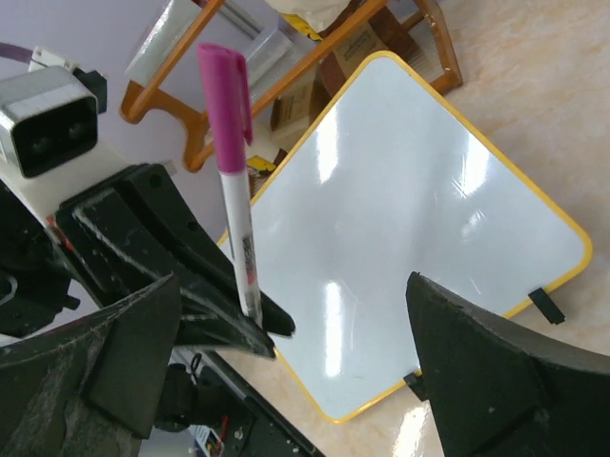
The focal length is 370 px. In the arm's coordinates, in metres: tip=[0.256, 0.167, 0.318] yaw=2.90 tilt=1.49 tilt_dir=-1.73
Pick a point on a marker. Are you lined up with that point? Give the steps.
Marker: pixel (223, 67)
Spot straight below the gripper: (542, 386)
Error right in the picture: about 0.039 m (as if seen from straight overhead; perspective puts the point's pixel left of the landing spot)
Error up in the picture: about 0.030 m
Picture right, in the arm's axes = (cos(yaw), sin(yaw)) = (cos(2.90), sin(2.90)) = (-0.971, 0.239)
Picture up, in the arm's axes = (-sin(yaw), cos(yaw)) = (-0.239, -0.971)
Move = error right * picture right + error up * picture up = 0.039 * (-0.971, 0.239) + 0.030 * (-0.239, -0.971) = (-0.045, -0.020) m
Target = tip + move = (0.256, 0.167) + (-0.045, -0.020) = (0.211, 0.147) m
Length of the move = sqrt((-0.045)^2 + (-0.020)^2) = 0.049 m
Lined up (within 0.02 m)? 0.049 >= 0.02, so no
